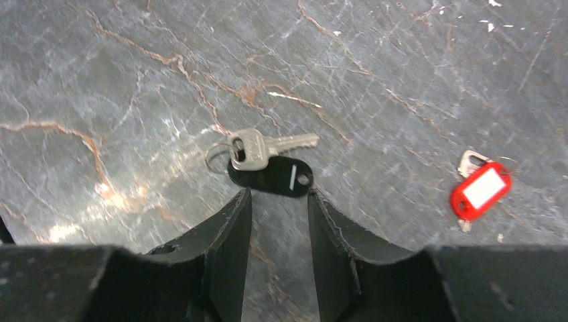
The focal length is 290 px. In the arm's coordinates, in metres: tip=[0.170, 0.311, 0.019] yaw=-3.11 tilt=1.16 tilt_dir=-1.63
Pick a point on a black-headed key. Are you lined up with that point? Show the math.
Black-headed key: pixel (285, 179)
Where the gripper would land if lowered vertically: (275, 197)
Offset right in the picture ~ 0.005 m
Offset up in the picture ~ 0.010 m
Picture right, in the arm's axes = (cos(yaw), sin(yaw)) = (cos(-3.11), sin(-3.11)) = (-1.000, -0.032)
Picture up, in the arm's axes = (-sin(yaw), cos(yaw)) = (0.032, -1.000)
Move = offset right * picture right + offset up * picture up = 0.005 * (-1.000, -0.032) + 0.010 * (0.032, -1.000) = (-0.005, -0.010) m
Target = tip + move = (0.170, 0.311) + (-0.005, -0.010) = (0.165, 0.301) m
Distance to move = sqrt((-0.005)**2 + (-0.010)**2) = 0.011 m
Lined up (within 0.02 m)? 0.011 < 0.02, so yes
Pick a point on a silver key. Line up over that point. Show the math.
Silver key: pixel (263, 147)
Where the gripper would land if lowered vertically: (275, 197)
Offset right in the picture ~ -0.007 m
Offset up in the picture ~ 0.028 m
Picture right, in the arm's axes = (cos(yaw), sin(yaw)) = (cos(-3.11), sin(-3.11)) = (-1.000, -0.032)
Picture up, in the arm's axes = (-sin(yaw), cos(yaw)) = (0.032, -1.000)
Move = offset right * picture right + offset up * picture up = -0.007 * (-1.000, -0.032) + 0.028 * (0.032, -1.000) = (0.008, -0.028) m
Target = tip + move = (0.170, 0.311) + (0.008, -0.028) = (0.178, 0.283) m
Distance to move = sqrt(0.008**2 + (-0.028)**2) = 0.029 m
Lined up already (within 0.02 m)? 0.029 >= 0.02, so no
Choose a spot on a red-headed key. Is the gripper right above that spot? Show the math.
Red-headed key: pixel (485, 186)
Where the gripper would land if lowered vertically: (275, 197)
Offset right in the picture ~ 0.134 m
Offset up in the picture ~ 0.010 m
Picture right, in the arm's axes = (cos(yaw), sin(yaw)) = (cos(-3.11), sin(-3.11)) = (-1.000, -0.032)
Picture up, in the arm's axes = (-sin(yaw), cos(yaw)) = (0.032, -1.000)
Move = offset right * picture right + offset up * picture up = 0.134 * (-1.000, -0.032) + 0.010 * (0.032, -1.000) = (-0.134, -0.014) m
Target = tip + move = (0.170, 0.311) + (-0.134, -0.014) = (0.036, 0.297) m
Distance to move = sqrt((-0.134)**2 + (-0.014)**2) = 0.135 m
Lined up (within 0.02 m)? 0.135 >= 0.02, so no
